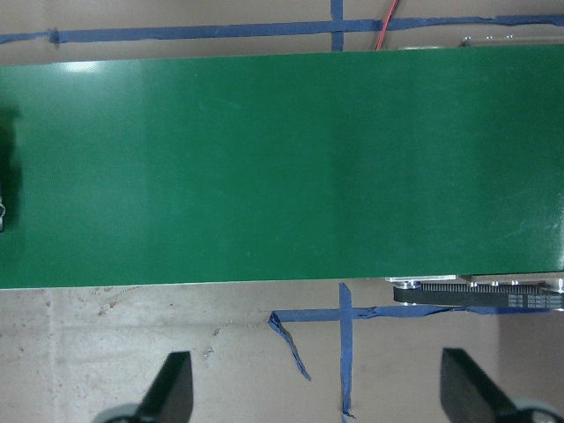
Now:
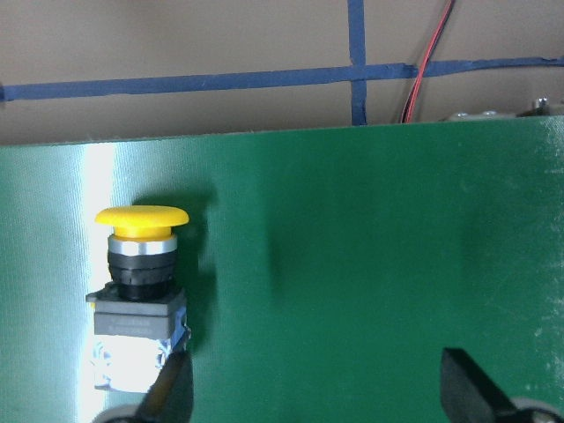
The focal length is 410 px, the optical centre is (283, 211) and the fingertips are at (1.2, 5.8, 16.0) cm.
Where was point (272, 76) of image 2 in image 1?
[270, 27]
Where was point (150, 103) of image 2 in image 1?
[174, 46]
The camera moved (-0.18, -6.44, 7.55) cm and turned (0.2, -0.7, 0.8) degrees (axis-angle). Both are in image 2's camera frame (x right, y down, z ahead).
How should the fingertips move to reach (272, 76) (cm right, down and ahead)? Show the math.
Match in image 1: (270, 27)
Lens distortion: small
Corrected for the turn = (270, 27) rotated by (-0.2, 0.7, -0.8) degrees = (272, 29)
Disparity in y = 29 − 76 = -47 px
Pixels from centre = 29 − 211 = -182 px
Depth = (focal length × move down − pixels from centre × move ahead) ÷ disparity = (410 × (-6.44) − (-182) × 7.55) ÷ (-47) = (-2640.4 − (-1374.1)) ÷ (-47) = -1266.3 ÷ (-47) = 26.9 cm
Right of the camera = (x − centre x) × depth ÷ focal length = (272 − 283) × 26.9 ÷ 410 = -0.7 cm
Down from the camera = (y − centre y) × depth ÷ focal length = (76 − 211) × 26.9 ÷ 410 = -8.9 cm
Offset = (right, down, depth) − fingertips = (-0.7, -8.9, 26.9) − (1.2, 5.8, 16.0) = (-1.9, -14.7, 10.9) cm
Between the fingers? no
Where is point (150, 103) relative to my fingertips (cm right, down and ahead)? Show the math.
Match in image 1: (174, 46)
Lens distortion: small
Corrected for the turn = (174, 46) rotated by (-0.2, 0.7, -0.8) degrees = (177, 50)
Disparity in y = 50 − 103 = -53 px
Pixels from centre = 50 − 211 = -161 px
Depth = (focal length × move down − pixels from centre × move ahead) ÷ disparity = (410 × (-6.44) − (-161) × 7.55) ÷ (-53) = (-2640.4 − (-1215.55)) ÷ (-53) = -1424.85 ÷ (-53) = 26.9 cm
Right of the camera = (x − centre x) × depth ÷ focal length = (150 − 283) × 26.9 ÷ 410 = -8.7 cm
Down from the camera = (y − centre y) × depth ÷ focal length = (103 − 211) × 26.9 ÷ 410 = -7.1 cm
Offset = (right, down, depth) − fingertips = (-8.7, -7.1, 26.9) − (1.2, 5.8, 16.0) = (-9.9, -12.9, 10.9) cm
Between the fingers? no
